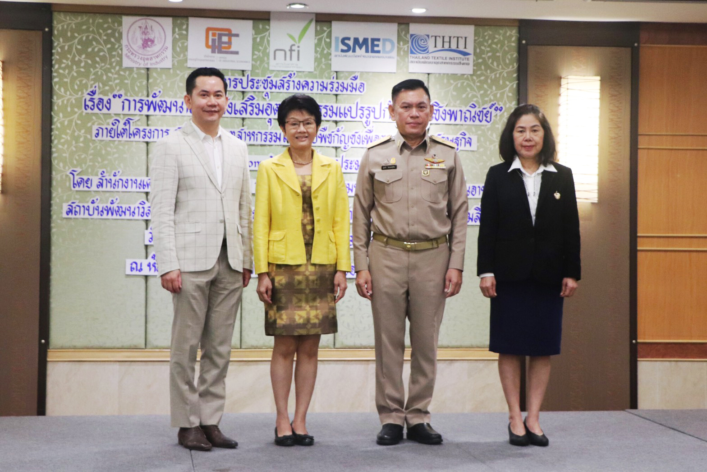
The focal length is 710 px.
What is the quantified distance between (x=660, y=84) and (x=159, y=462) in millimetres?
4110

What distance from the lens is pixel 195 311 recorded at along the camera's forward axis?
3.31m

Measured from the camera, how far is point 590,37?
495 cm

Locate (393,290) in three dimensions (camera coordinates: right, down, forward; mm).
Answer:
(197, 268, 3471)

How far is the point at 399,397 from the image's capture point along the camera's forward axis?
137 inches

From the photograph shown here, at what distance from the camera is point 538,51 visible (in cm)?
491

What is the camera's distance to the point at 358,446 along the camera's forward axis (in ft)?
11.3

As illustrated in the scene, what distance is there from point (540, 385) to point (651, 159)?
226 centimetres

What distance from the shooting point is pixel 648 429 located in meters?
3.85

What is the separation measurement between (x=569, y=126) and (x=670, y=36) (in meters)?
0.97

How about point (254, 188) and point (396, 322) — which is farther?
point (254, 188)

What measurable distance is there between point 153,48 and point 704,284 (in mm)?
4120

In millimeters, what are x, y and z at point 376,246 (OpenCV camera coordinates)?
(115, 50, 3523)

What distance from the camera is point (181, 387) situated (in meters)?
3.30

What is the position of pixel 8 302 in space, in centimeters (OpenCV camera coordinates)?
(-225, 43, 463)

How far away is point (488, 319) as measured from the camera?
4918 mm

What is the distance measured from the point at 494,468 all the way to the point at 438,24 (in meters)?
3.04

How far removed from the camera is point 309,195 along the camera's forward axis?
11.1 ft

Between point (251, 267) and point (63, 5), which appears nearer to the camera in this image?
point (251, 267)

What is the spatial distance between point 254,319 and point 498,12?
8.60 feet
